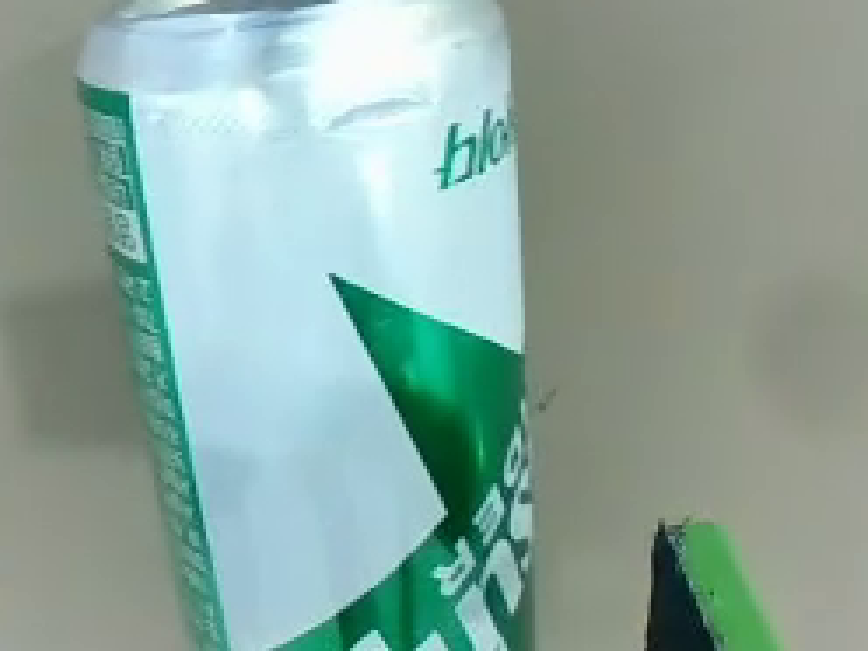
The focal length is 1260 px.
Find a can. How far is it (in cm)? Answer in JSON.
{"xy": [299, 127], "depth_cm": 13.2}
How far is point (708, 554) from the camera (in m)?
0.127
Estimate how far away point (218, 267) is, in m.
0.138
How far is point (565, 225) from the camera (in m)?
0.186
